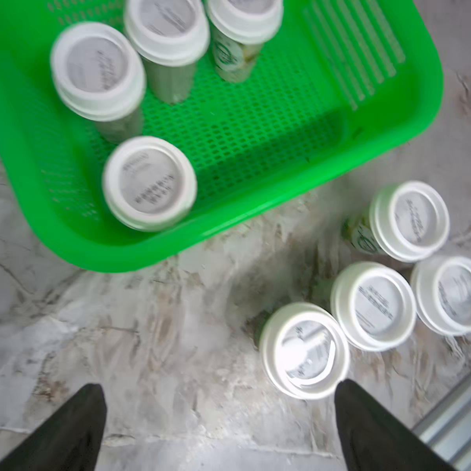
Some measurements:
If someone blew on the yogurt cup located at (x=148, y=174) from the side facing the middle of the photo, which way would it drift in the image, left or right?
Left.
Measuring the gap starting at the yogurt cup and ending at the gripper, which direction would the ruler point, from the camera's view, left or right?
Right.
